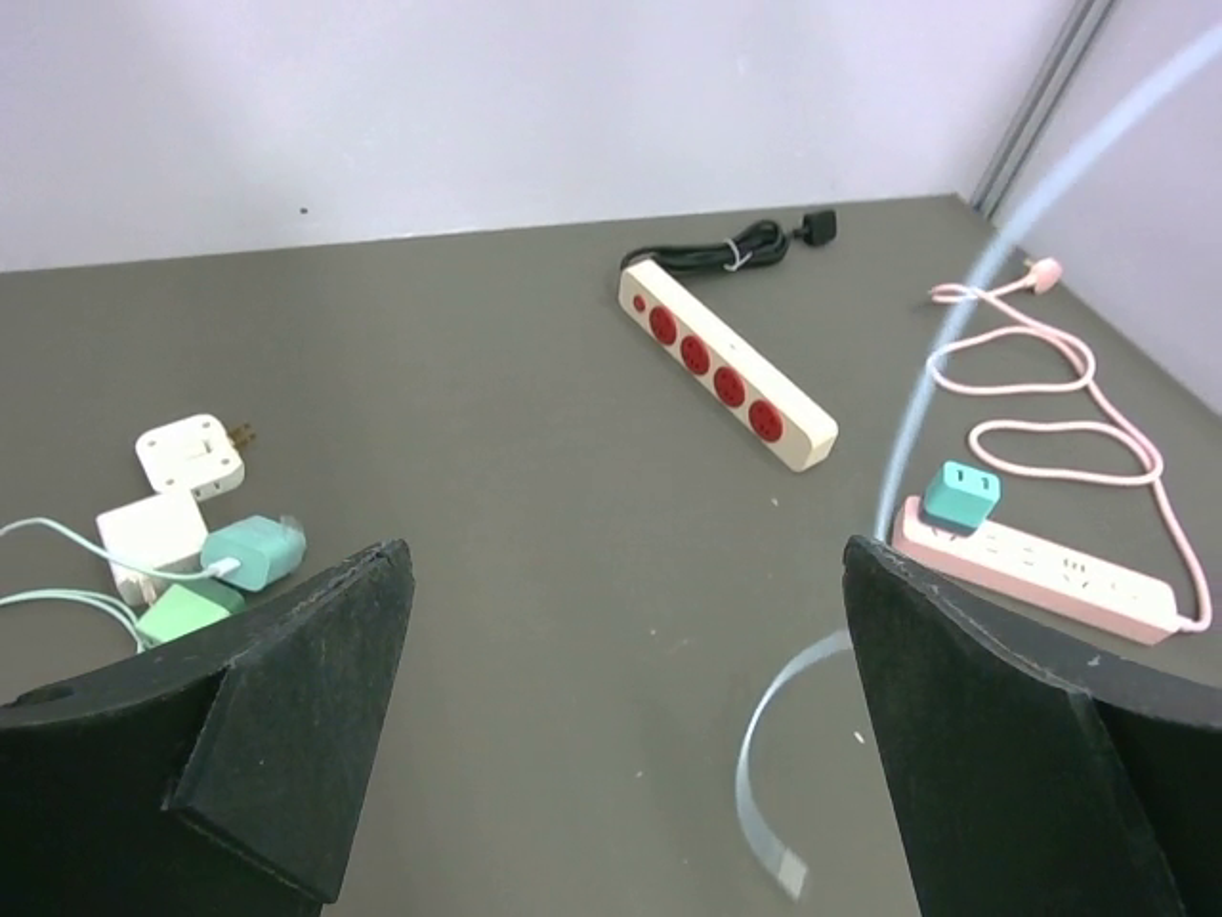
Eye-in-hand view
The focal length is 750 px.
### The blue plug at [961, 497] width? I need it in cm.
Best guess: 4.7 cm.

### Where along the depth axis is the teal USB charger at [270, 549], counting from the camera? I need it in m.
The teal USB charger at [270, 549] sits about 0.448 m away.

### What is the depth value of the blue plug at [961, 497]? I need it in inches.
About 20.5 in.

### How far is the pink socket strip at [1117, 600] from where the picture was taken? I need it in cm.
Depth: 52.9 cm.

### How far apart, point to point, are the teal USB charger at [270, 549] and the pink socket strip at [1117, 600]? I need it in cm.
Somewhere around 57.6 cm.

